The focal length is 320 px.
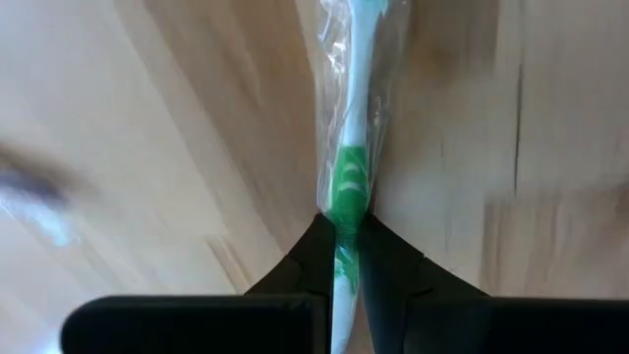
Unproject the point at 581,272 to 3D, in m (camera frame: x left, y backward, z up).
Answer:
(-0.083, -0.099, -0.029)

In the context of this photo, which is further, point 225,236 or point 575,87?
point 225,236

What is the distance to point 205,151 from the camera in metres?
0.089

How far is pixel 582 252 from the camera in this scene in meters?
0.093

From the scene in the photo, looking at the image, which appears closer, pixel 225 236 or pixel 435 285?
pixel 435 285

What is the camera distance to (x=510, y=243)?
0.093 meters

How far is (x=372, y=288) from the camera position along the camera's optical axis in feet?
0.278

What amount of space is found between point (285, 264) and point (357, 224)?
30 mm

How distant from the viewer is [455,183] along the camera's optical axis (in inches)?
3.36

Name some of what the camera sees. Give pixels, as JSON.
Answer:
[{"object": "wrapped green-and-white toothbrush", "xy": [351, 147]}]

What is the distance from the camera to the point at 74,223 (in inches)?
4.35

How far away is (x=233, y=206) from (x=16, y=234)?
8.7cm

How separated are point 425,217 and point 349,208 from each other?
2.2 centimetres

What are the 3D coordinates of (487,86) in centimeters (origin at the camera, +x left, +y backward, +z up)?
(-3.7, -6.8, 2.0)

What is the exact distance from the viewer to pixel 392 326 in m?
0.071

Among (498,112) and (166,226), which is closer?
(498,112)

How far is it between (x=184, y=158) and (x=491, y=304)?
0.082m

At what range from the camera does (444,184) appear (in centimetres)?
8.6
